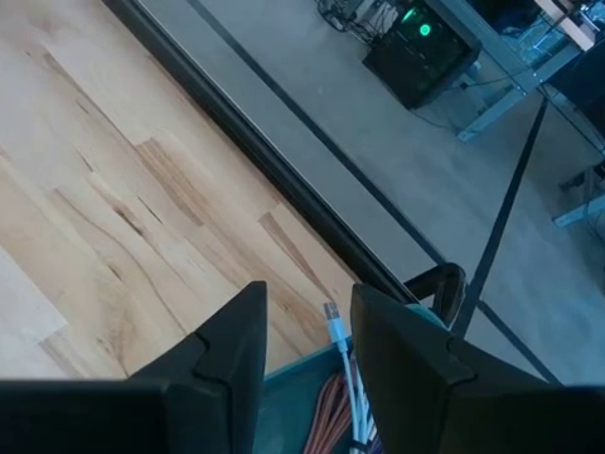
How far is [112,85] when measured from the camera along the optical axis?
36.3 centimetres

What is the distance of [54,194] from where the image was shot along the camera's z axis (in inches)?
11.52

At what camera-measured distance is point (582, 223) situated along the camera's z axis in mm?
2767

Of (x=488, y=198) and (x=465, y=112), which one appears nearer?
(x=488, y=198)

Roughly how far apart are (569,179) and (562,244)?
2.726 ft

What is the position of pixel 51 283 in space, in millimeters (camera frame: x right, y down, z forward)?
(-165, 37, 257)

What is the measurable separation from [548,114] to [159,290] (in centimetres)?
418.7

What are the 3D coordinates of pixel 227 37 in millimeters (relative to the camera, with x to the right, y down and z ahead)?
(-391, -979, 2108)

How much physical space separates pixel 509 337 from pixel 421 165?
942 mm

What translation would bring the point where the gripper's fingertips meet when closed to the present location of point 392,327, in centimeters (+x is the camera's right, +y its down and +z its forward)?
(1.5, 0.0, -2.9)

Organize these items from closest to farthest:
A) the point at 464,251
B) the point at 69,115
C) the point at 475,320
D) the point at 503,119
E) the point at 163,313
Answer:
the point at 163,313
the point at 69,115
the point at 475,320
the point at 464,251
the point at 503,119

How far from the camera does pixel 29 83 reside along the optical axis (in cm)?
31.7

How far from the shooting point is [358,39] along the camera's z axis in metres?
2.788

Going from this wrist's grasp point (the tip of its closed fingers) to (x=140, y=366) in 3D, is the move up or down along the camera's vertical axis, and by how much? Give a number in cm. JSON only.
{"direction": "down", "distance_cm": 7.0}

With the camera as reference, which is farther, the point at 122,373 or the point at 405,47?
the point at 405,47

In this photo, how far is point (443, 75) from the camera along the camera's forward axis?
229.7 centimetres

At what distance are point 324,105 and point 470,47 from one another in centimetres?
79.0

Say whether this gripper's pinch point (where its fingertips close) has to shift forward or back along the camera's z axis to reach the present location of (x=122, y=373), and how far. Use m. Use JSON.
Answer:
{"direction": "forward", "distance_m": 0.138}

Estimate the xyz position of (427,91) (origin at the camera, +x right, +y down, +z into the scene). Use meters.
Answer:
(0.698, -0.762, 2.384)

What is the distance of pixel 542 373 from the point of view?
175.6 cm

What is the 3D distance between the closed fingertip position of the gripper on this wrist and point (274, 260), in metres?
0.249

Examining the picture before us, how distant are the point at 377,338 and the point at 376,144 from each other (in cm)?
214.8

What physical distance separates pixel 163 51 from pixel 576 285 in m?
2.512

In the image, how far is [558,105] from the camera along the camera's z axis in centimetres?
366.2

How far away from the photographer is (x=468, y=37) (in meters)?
2.169

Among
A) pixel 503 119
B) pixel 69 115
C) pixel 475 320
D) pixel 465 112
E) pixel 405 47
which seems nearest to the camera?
pixel 69 115

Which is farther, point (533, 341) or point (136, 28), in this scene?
point (533, 341)
